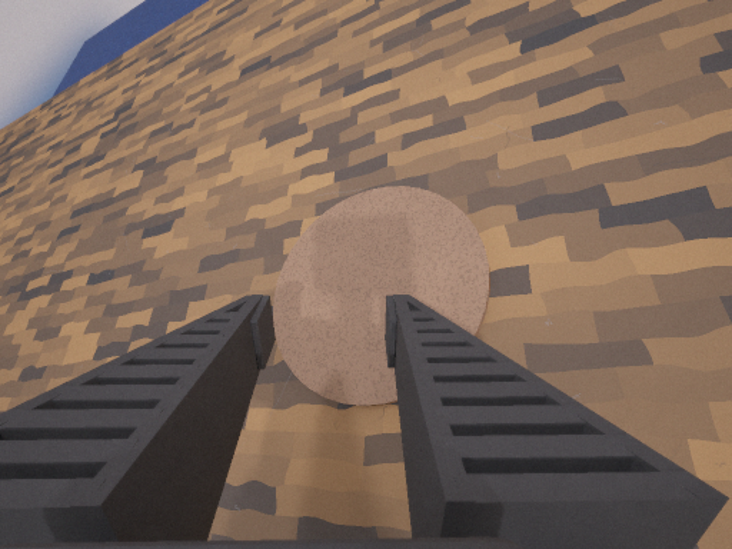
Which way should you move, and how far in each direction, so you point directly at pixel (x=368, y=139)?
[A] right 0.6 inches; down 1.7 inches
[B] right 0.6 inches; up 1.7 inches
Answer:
B
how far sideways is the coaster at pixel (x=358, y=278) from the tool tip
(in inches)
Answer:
right 0.3 inches
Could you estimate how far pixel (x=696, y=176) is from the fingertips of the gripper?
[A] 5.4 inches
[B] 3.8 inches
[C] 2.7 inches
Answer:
A
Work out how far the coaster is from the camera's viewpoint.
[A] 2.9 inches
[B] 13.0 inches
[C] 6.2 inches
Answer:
C
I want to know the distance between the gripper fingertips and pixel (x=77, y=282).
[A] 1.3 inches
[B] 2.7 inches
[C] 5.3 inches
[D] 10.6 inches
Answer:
D
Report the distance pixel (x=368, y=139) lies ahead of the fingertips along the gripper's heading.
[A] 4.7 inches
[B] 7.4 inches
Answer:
A
